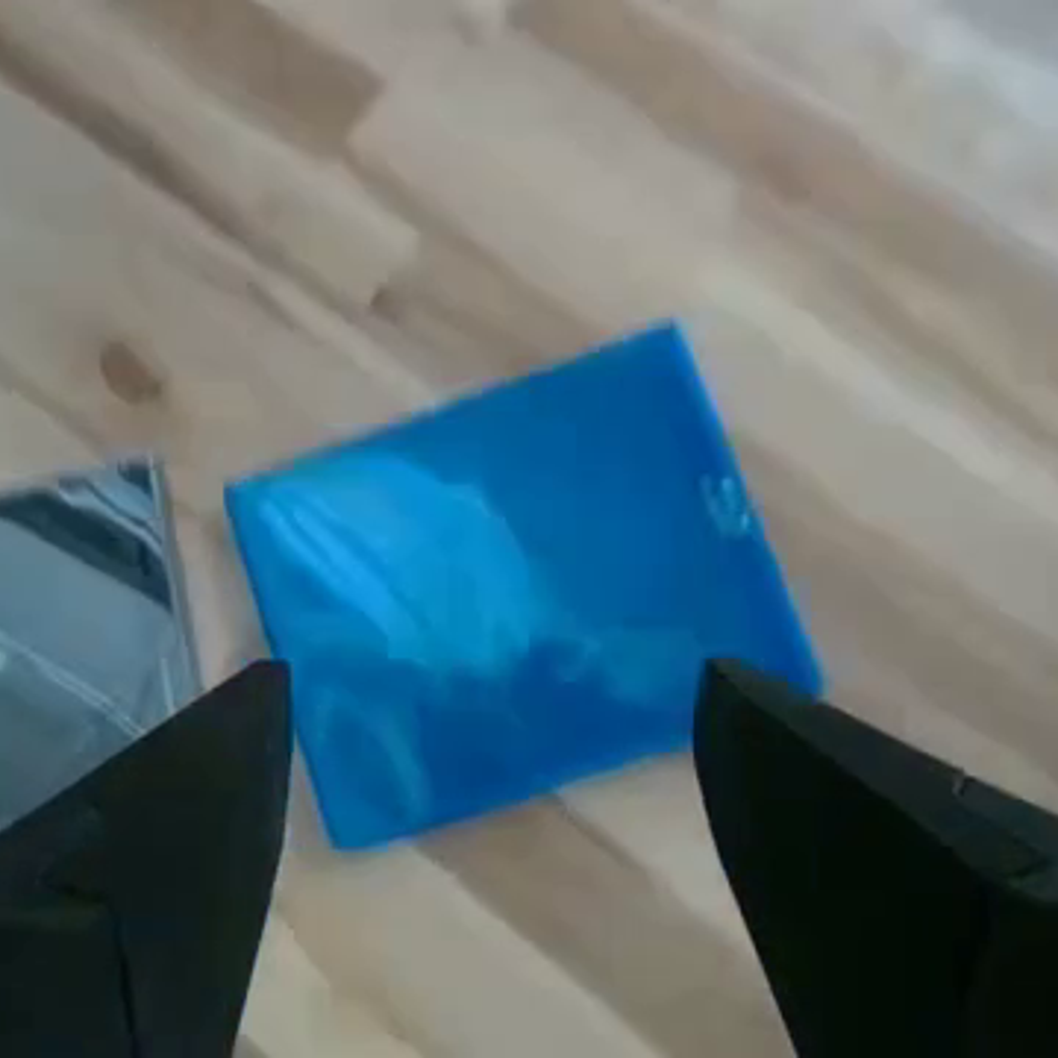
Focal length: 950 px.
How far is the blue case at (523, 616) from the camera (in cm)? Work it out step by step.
Real span ≈ 13.5 cm
Edges: (448, 406), (581, 774)
Apparent span = sqrt((581 - 448)^2 + (774 - 406)^2) = 391 px
Distance = focal length * real span / apparent span = 950 * 13.5 / 391 = 32.8 cm
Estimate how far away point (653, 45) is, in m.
0.362
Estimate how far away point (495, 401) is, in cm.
34.0
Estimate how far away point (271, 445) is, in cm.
35.9
